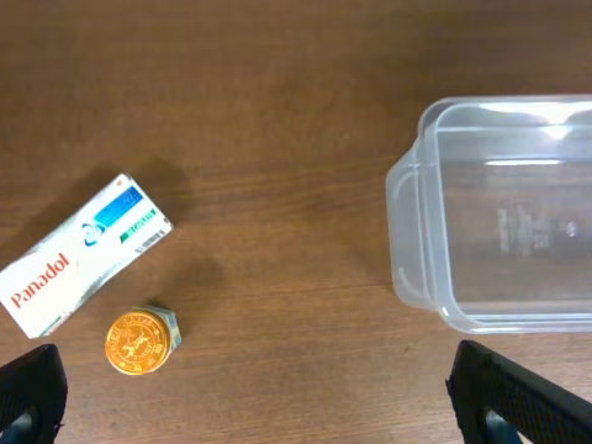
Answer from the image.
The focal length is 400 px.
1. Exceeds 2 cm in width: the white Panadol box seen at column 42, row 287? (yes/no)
Yes
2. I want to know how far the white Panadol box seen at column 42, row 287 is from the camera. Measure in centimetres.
Maybe 26.9 cm.
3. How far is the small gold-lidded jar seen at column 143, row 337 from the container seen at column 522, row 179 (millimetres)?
My estimate is 317 mm.
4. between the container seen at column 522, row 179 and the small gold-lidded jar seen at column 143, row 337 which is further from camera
It would be the container.
